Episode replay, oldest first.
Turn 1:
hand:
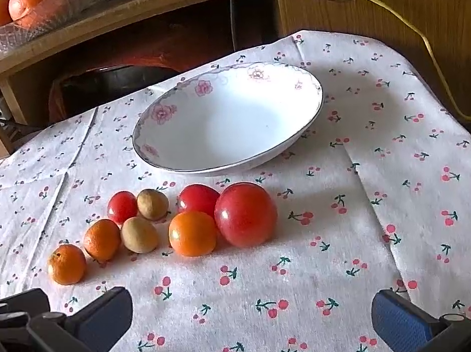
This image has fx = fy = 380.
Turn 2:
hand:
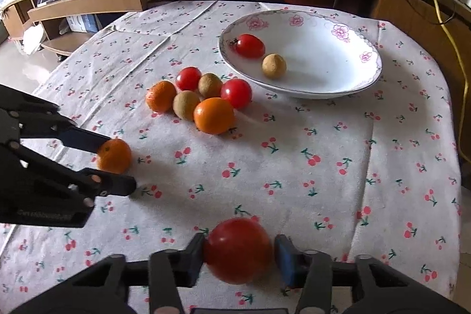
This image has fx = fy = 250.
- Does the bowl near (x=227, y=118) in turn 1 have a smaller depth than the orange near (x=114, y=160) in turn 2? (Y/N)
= N
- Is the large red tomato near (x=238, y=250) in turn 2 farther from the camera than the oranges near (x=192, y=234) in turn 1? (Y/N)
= N
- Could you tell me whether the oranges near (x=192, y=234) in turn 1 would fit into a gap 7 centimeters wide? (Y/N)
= Y
